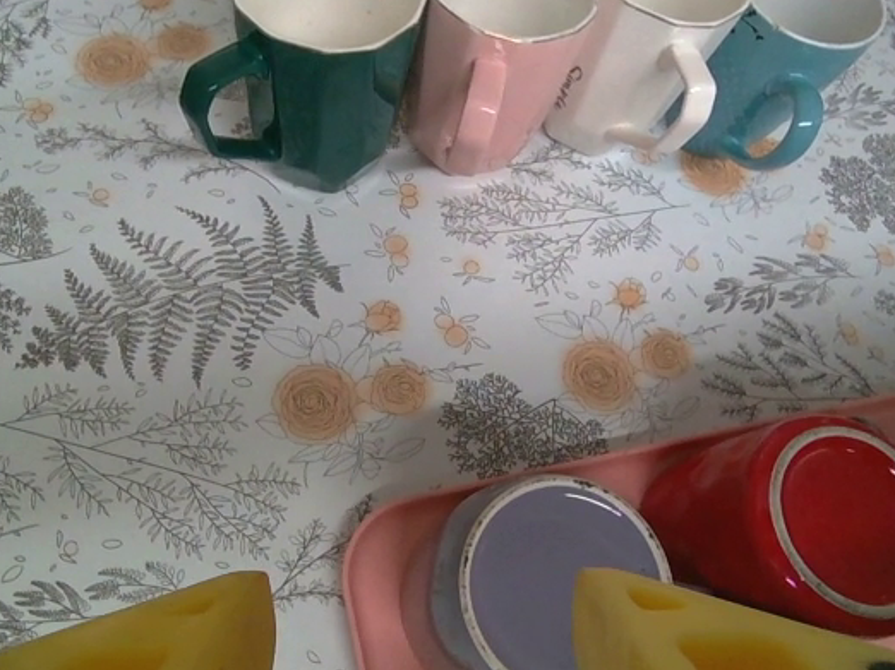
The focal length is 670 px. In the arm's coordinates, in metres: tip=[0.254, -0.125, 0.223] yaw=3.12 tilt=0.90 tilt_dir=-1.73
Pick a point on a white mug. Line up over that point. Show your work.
White mug: pixel (667, 45)
Where the gripper would land: (341, 646)
Error right in the image ≈ 0.138 m
Error up in the image ≈ 0.253 m
Image right, in the arm's axes = (cos(yaw), sin(yaw)) = (cos(3.12), sin(3.12)) = (-1.000, 0.022)
Image up, in the arm's axes = (-sin(yaw), cos(yaw)) = (-0.022, -1.000)
Move = error right · image right + error up · image up = 0.138 · (-1.000, 0.022) + 0.253 · (-0.022, -1.000) = (-0.144, -0.250) m
Target = tip + move = (0.254, -0.125) + (-0.144, -0.250) = (0.110, -0.375) m
Distance to move = √((-0.144)² + (-0.250)²) = 0.289 m
Lined up to begin with (within 0.02 m)? 0.289 ≥ 0.02, so no
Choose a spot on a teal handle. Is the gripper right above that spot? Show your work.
Teal handle: pixel (213, 72)
Where the gripper would land: (341, 646)
Error right in the image ≈ -0.064 m
Error up in the image ≈ 0.208 m
Image right, in the arm's axes = (cos(yaw), sin(yaw)) = (cos(3.12), sin(3.12)) = (-1.000, 0.022)
Image up, in the arm's axes = (-sin(yaw), cos(yaw)) = (-0.022, -1.000)
Move = error right · image right + error up · image up = -0.064 · (-1.000, 0.022) + 0.208 · (-0.022, -1.000) = (0.059, -0.209) m
Target = tip + move = (0.254, -0.125) + (0.059, -0.209) = (0.313, -0.334) m
Distance to move = √(0.059² + (-0.209)²) = 0.217 m
Lined up (within 0.02 m)? 0.217 ≥ 0.02, so no
